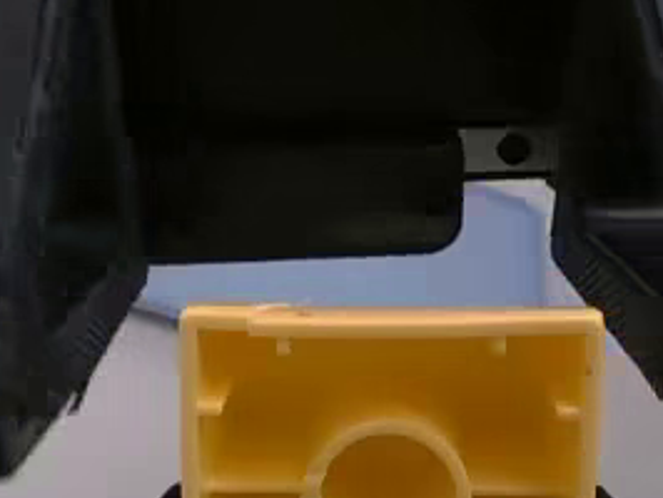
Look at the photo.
### For this image, determine the depth of the point at (61, 230).
0.10 m.

### For this image, determine the depth of the point at (150, 6).
0.14 m.

### For this image, determine the depth of the point at (21, 367).
0.09 m.

